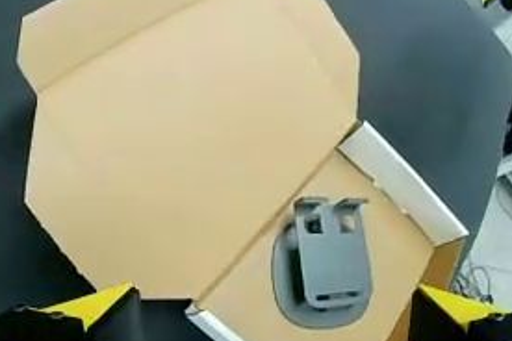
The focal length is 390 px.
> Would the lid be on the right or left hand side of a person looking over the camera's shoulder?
left
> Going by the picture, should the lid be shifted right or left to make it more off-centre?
left
